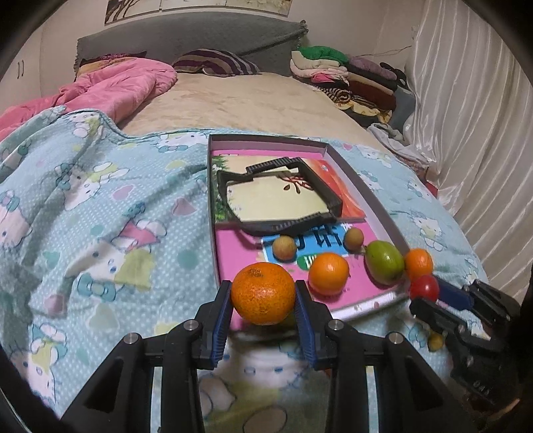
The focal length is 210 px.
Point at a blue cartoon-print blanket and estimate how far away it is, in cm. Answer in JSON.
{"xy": [100, 216], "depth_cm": 18.6}
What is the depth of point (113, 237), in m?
0.164
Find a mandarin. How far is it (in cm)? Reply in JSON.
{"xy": [263, 293], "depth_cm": 10.1}
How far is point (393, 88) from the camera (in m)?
1.200
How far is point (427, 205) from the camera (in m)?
0.354
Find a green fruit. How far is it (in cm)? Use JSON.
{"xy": [384, 262], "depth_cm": 18.8}
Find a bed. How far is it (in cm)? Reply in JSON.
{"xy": [240, 100], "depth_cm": 58.2}
